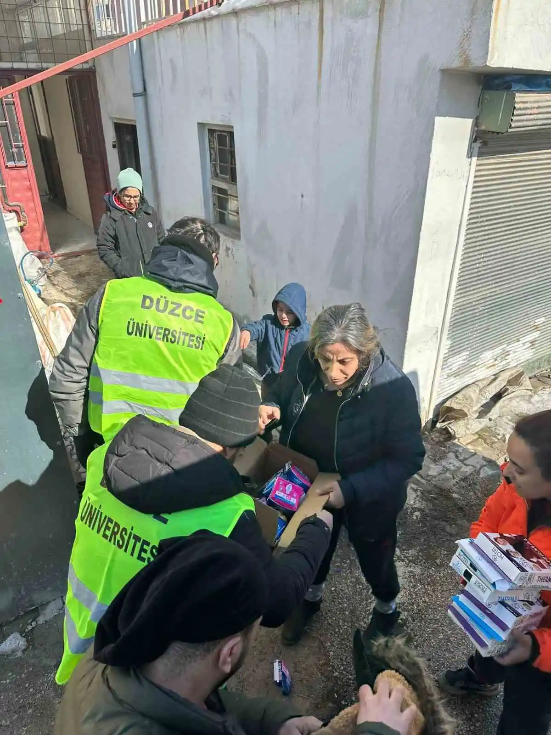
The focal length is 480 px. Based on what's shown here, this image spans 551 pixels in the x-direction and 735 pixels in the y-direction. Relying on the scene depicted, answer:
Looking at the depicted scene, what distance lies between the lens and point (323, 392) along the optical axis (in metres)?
2.23

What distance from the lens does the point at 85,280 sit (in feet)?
25.9

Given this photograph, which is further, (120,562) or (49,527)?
(49,527)

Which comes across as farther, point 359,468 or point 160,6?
point 160,6

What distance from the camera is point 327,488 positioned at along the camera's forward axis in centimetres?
212

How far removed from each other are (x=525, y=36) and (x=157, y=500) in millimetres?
3441

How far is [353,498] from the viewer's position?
214cm

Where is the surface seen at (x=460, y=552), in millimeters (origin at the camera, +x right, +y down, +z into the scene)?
(655, 655, 1680)

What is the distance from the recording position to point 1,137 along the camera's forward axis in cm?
786

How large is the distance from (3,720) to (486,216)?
447cm

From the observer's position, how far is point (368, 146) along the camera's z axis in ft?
12.4

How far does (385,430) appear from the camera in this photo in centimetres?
217

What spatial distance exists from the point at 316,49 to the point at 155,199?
3958 millimetres

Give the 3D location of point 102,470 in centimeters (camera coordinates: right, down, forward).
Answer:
(-55, 32, 150)

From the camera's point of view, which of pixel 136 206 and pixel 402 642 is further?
pixel 136 206

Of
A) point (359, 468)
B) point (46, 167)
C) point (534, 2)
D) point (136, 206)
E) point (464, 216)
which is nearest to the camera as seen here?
point (359, 468)

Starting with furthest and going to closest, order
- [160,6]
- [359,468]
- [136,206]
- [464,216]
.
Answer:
1. [160,6]
2. [136,206]
3. [464,216]
4. [359,468]

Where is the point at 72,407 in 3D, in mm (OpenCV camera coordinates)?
(-1088, 216, 2549)

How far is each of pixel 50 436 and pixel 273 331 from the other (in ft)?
6.13

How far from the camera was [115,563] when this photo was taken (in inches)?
52.4

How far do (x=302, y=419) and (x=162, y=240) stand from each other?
1321 millimetres

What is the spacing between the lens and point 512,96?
3180mm

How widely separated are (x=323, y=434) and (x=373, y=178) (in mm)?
2459
